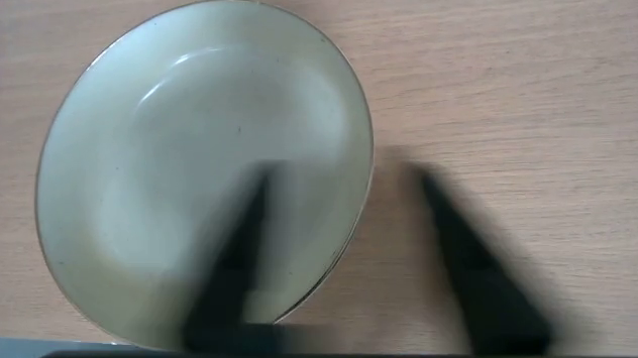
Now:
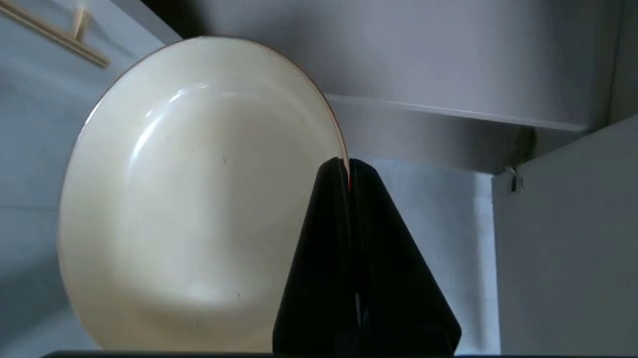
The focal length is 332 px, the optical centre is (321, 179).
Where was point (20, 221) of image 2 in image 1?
out of view
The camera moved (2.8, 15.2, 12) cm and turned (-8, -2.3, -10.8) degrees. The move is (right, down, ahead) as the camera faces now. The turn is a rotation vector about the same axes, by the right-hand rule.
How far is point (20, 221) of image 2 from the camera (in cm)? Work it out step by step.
Match in image 1: out of view, so can't triangulate
Estimated depth ≈ 56.4 cm
